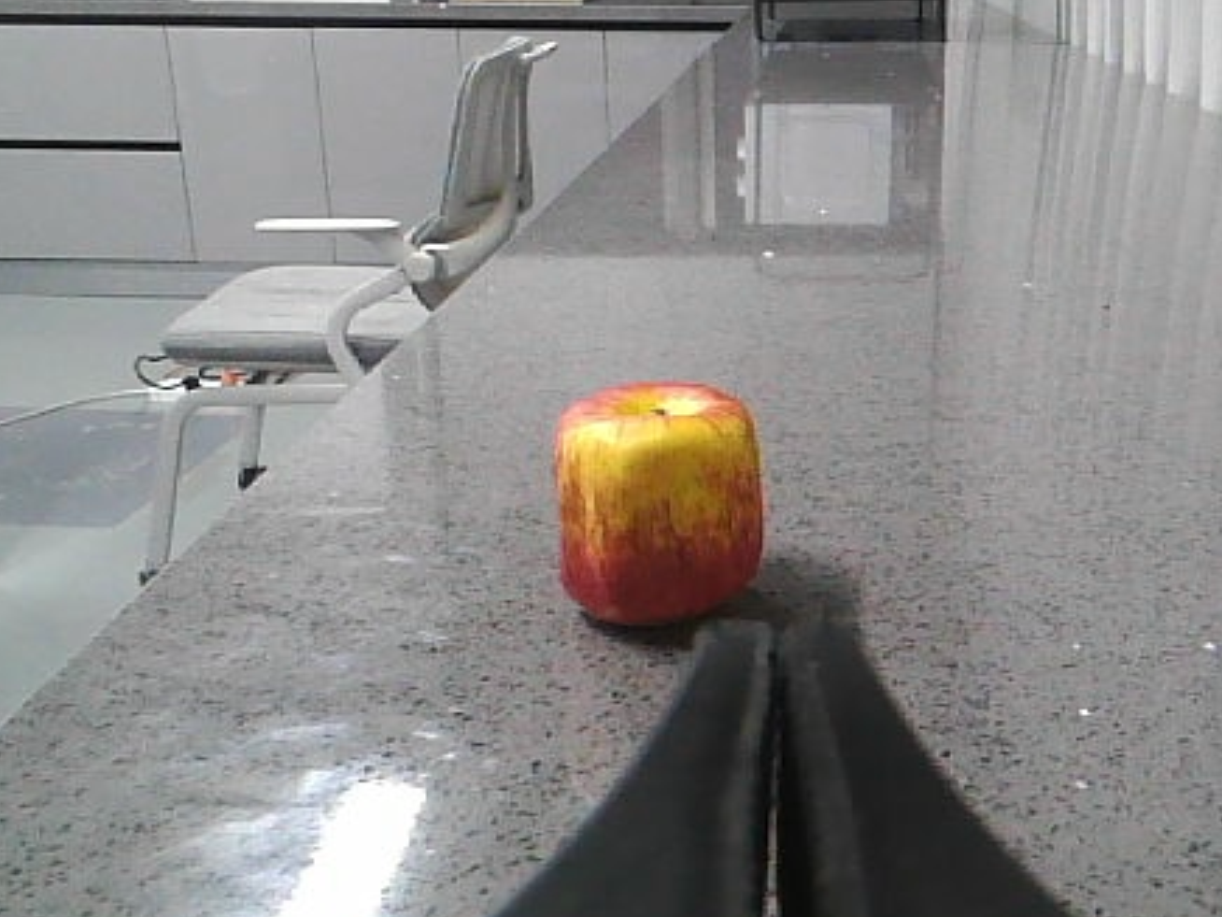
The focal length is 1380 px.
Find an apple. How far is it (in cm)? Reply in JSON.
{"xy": [657, 461], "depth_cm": 39.6}
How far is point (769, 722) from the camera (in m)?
0.10
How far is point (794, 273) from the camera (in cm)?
87.2
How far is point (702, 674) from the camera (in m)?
0.11
